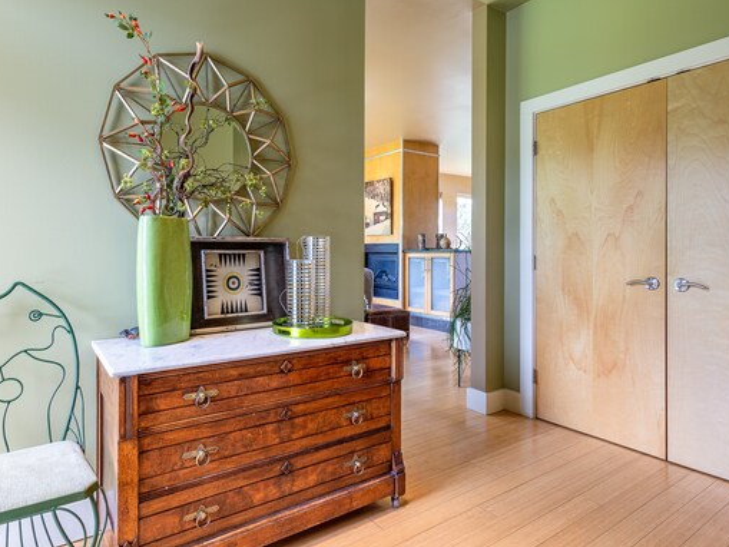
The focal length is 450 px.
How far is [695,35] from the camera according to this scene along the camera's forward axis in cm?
239

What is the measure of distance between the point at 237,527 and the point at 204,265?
1.01 meters

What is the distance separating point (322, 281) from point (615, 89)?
6.79ft

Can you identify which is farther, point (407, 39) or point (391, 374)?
point (407, 39)

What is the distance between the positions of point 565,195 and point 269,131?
1916 millimetres

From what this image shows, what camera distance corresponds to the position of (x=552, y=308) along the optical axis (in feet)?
9.92

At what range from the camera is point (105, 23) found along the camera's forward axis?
5.58ft

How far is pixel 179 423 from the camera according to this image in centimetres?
138

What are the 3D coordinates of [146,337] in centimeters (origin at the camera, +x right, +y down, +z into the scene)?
(-78, 23, 155)

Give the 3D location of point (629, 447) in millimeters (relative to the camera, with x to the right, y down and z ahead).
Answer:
(1523, 1008, 2675)

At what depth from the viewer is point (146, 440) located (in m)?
1.32

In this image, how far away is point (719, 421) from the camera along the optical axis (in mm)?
2337

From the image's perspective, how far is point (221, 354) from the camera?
4.84 ft

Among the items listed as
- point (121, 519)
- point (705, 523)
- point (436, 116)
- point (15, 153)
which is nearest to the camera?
point (121, 519)

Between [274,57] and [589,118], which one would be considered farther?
[589,118]

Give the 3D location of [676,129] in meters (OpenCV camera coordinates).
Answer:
(1.62, -0.75, 2.46)

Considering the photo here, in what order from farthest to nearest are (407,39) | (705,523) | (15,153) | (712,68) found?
(407,39) → (712,68) → (705,523) → (15,153)

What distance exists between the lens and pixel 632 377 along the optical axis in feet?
8.72

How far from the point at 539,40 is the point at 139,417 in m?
3.20

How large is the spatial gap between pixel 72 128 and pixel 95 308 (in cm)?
70

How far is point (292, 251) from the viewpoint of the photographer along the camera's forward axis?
2209 mm

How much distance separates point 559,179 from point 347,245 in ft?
4.99
